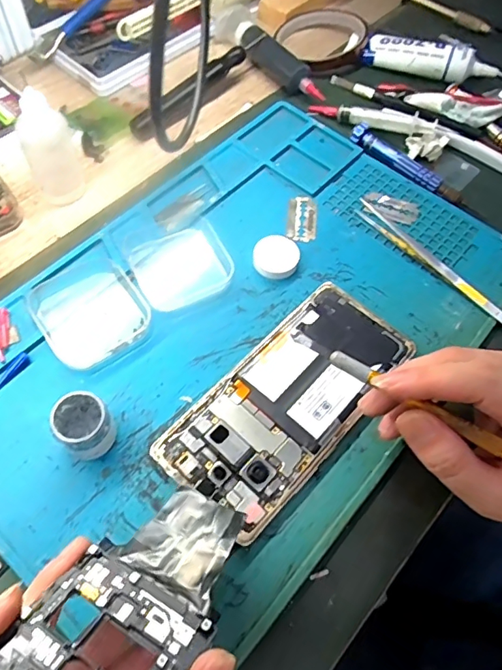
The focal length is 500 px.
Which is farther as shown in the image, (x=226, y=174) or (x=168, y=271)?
(x=226, y=174)

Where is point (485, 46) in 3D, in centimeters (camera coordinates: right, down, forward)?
(23.3, -28.7, 50.7)

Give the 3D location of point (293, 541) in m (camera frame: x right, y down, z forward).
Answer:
(0.022, 0.109, 0.264)

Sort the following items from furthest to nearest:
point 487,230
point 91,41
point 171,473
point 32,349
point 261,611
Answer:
point 91,41, point 487,230, point 32,349, point 171,473, point 261,611

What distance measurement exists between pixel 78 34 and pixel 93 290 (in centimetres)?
29.4

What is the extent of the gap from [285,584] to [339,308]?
6.60 inches

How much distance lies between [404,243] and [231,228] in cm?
12.5

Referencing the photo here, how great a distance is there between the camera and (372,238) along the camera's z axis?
368 mm

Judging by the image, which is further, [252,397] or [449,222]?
[449,222]

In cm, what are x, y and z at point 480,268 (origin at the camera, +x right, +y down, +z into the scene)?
(16.3, -4.7, 36.2)

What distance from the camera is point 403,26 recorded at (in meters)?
0.548

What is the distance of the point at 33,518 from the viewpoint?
10.27 inches

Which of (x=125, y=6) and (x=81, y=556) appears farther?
(x=125, y=6)

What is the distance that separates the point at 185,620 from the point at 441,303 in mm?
252

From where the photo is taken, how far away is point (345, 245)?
364 mm

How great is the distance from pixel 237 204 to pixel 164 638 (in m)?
0.286

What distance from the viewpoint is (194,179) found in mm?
382

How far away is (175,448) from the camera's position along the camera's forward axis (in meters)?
0.279

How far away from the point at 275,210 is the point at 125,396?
180 millimetres

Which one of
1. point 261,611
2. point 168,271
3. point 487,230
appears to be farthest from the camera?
point 487,230

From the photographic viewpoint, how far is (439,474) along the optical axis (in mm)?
240

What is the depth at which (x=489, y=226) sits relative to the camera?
379mm

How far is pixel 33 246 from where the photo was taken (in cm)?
35.5
